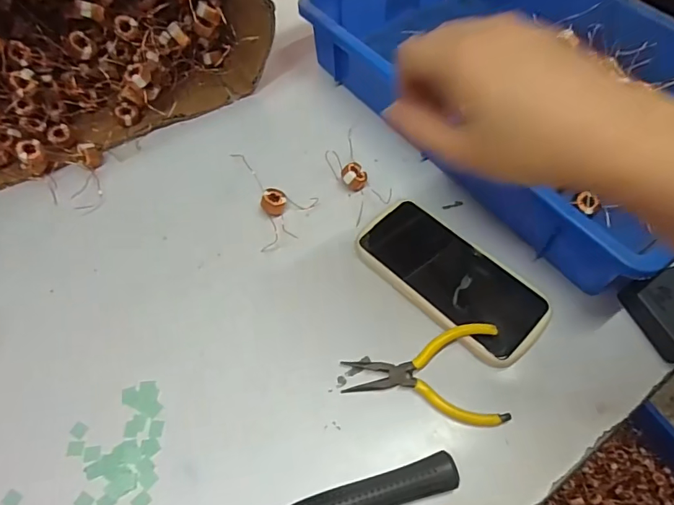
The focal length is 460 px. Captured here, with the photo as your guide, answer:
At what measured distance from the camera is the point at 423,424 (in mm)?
338

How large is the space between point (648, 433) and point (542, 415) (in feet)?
2.553

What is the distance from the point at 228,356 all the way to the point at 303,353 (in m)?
0.062

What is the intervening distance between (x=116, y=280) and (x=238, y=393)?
156 mm

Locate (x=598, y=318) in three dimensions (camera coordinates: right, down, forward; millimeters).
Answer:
(216, 55, 378)

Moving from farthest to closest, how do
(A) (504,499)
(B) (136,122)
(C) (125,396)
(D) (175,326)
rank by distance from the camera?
(B) (136,122)
(D) (175,326)
(C) (125,396)
(A) (504,499)

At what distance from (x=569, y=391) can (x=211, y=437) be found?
0.889 ft

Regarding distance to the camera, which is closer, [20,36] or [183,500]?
[183,500]

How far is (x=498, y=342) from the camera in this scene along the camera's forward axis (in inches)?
14.09

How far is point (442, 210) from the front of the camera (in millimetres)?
446

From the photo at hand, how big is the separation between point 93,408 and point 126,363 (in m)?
0.039

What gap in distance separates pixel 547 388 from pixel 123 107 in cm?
48.8

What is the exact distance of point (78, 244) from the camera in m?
0.428

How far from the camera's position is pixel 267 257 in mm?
416

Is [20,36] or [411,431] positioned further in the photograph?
[20,36]

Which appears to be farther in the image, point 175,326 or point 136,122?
point 136,122

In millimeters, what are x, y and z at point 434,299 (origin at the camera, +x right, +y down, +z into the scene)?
(81, 39, 378)

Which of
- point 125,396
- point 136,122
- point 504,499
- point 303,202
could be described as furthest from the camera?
point 136,122

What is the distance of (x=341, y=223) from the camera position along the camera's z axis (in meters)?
0.435

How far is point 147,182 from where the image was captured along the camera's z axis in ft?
1.509

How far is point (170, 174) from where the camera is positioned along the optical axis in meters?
0.468

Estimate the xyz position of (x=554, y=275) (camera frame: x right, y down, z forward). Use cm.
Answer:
(18.7, 2.0, 39.3)

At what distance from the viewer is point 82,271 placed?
1.347ft
